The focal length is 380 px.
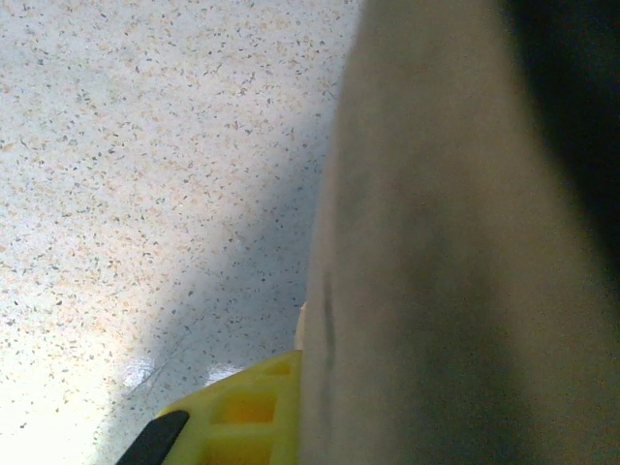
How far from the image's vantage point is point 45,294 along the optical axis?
0.869ft

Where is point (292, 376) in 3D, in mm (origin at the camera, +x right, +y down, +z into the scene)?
(-4, 29, 76)

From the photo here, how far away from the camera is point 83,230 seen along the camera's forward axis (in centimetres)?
26.2

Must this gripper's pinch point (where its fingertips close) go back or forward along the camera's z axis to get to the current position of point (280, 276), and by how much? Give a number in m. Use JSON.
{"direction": "forward", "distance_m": 0.192}

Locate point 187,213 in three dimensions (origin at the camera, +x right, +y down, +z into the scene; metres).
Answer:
(-0.088, -0.013, 0.270)

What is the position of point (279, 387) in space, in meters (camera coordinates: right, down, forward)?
(-0.006, 0.030, 0.072)

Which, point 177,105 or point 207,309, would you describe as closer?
point 177,105

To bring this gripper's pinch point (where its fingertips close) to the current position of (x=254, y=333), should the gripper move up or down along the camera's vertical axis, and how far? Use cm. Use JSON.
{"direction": "down", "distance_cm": 4.4}

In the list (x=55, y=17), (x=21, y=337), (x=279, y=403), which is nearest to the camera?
(x=279, y=403)

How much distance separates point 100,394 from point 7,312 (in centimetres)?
8.8

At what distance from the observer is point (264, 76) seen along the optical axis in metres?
0.263

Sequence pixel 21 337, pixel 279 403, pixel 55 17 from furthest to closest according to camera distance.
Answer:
pixel 21 337
pixel 55 17
pixel 279 403

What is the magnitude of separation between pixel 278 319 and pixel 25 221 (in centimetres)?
19.0

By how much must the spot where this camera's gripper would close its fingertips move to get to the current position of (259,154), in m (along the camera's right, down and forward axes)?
(-0.038, -0.090, 0.177)

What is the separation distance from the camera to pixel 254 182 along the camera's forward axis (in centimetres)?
27.2

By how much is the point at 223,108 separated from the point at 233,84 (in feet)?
0.060

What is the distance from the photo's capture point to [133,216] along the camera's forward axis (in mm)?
265

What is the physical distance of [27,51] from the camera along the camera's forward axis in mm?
242

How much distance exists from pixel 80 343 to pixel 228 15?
0.836 feet

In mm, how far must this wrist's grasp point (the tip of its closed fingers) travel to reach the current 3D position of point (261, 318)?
201

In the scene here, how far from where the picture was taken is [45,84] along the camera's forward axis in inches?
9.69

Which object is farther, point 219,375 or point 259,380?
point 219,375

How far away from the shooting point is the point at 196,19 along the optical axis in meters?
0.252

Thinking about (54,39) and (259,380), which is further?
(54,39)

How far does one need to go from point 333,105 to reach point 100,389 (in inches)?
10.73

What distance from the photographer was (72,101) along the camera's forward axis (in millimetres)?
250

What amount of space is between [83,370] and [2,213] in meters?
0.124
